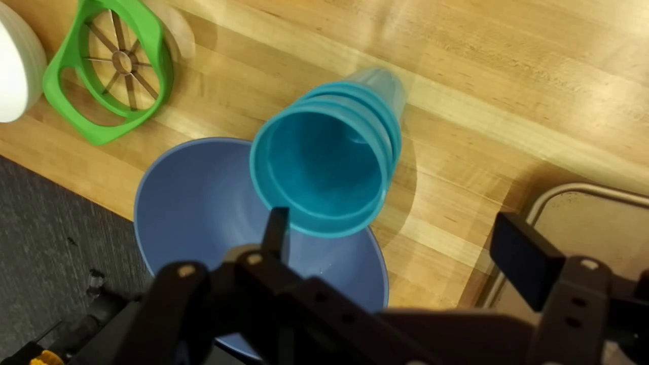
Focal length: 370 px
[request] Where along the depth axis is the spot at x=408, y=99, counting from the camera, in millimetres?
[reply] 335 millimeters.
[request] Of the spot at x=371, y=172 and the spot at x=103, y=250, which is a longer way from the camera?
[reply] The spot at x=103, y=250.
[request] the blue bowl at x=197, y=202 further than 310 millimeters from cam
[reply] Yes.
